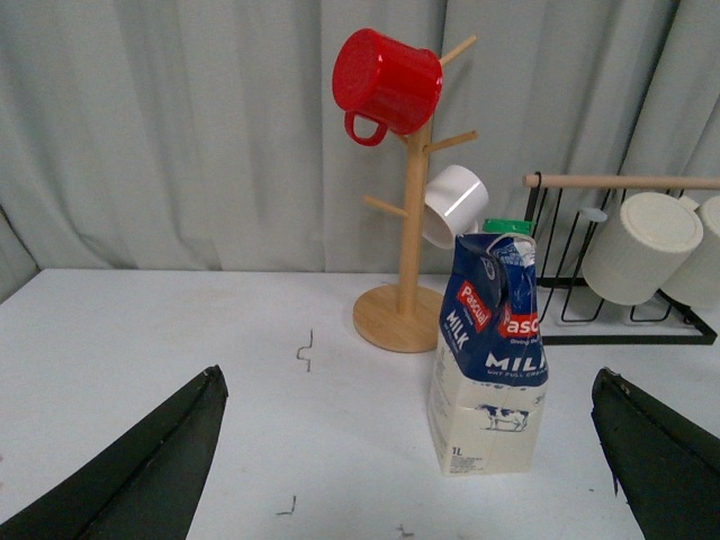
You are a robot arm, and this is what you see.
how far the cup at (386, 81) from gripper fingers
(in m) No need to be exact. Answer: 0.29
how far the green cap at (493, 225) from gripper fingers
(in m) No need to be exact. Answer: 0.22
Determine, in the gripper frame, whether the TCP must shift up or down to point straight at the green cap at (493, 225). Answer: down
